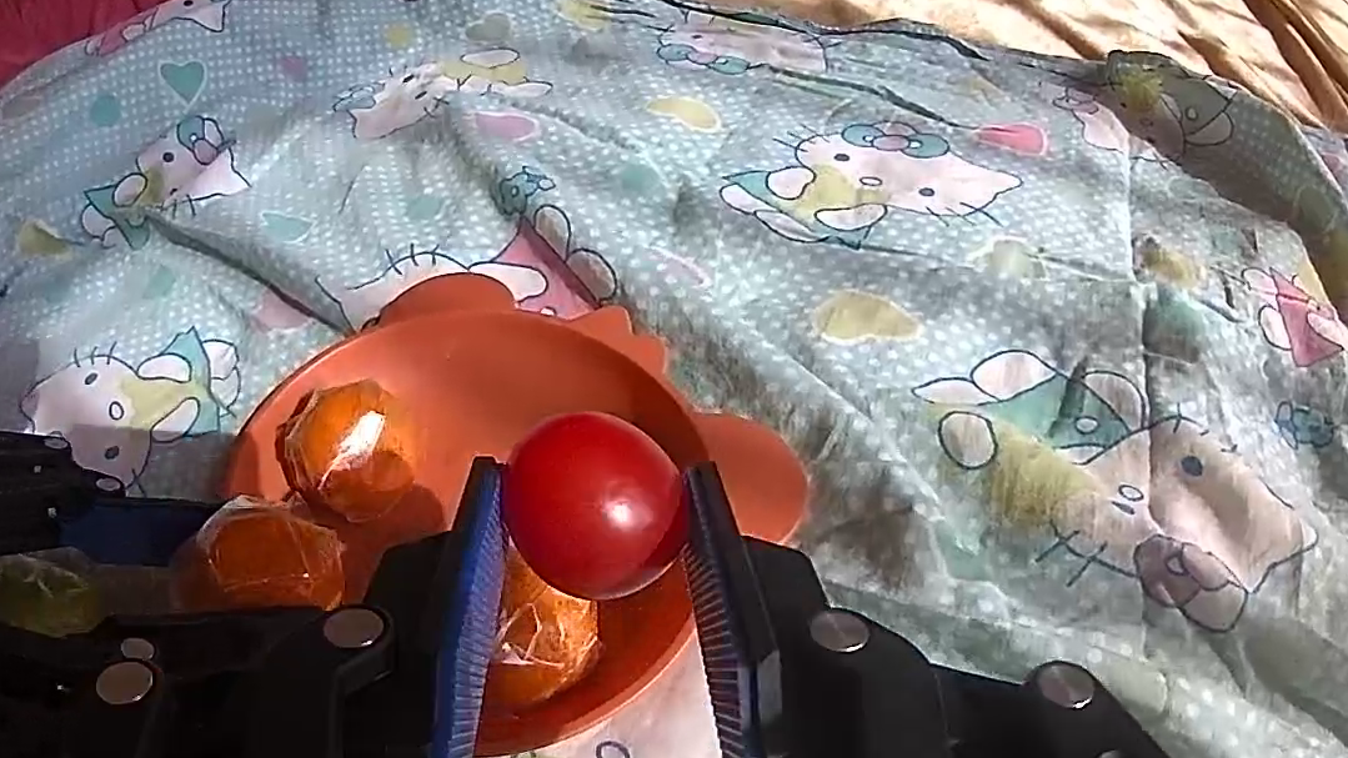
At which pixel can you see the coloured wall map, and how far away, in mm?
I can't see the coloured wall map here.
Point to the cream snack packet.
I can't find the cream snack packet in this picture.
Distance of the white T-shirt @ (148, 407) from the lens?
I don't see any white T-shirt in this image.
